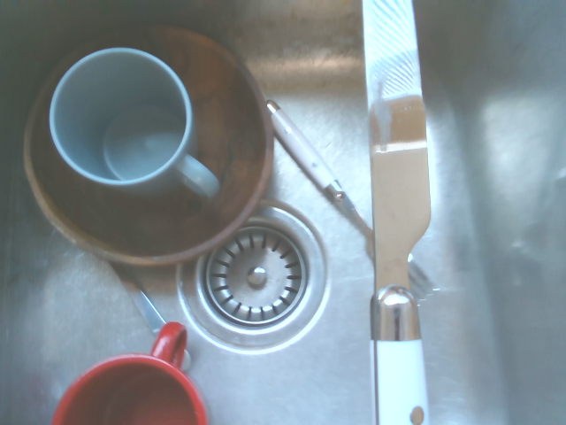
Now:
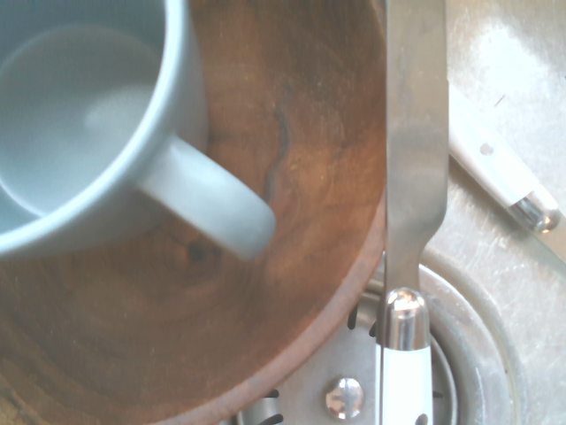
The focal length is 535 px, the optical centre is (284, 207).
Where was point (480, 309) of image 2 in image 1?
[314, 233]
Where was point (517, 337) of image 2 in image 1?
[328, 246]
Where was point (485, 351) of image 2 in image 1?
[315, 251]
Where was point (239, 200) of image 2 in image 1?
[207, 175]
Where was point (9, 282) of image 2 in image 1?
[113, 211]
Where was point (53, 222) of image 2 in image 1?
[153, 177]
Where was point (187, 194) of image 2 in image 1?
[191, 172]
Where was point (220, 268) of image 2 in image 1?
[201, 210]
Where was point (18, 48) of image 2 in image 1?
[121, 115]
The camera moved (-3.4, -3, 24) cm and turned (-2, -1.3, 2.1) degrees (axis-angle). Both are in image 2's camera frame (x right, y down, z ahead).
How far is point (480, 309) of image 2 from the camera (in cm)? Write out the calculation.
Same point in image 1: (314, 233)
Lens distortion: small
Without the rotation = (314, 233) rotated by (2, 1.3, -2.1) degrees = (327, 213)
Disparity in x = 327 - 480 = -153 px
Pixels from centre = 327 - 284 = 43 px
Depth = (focal length · move right - pixels from centre · move ahead) / disparity = (535 · (-3.4) - 43 · 24) / (-153) = (-1819 - 1032) / (-153) = -2851 / (-153) = 18.6 cm
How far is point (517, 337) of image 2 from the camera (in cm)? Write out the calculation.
Same point in image 1: (328, 246)
Lens distortion: small
Without the rotation = (328, 246) rotated by (2, 1.3, -2.1) degrees = (341, 225)
Disparity in x = 341 - 517 = -176 px
Pixels from centre = 341 - 284 = 57 px
Depth = (focal length · move right - pixels from centre · move ahead) / disparity = (535 · (-3.4) - 57 · 24) / (-176) = (-1819 - 1368) / (-176) = -3187 / (-176) = 18.1 cm
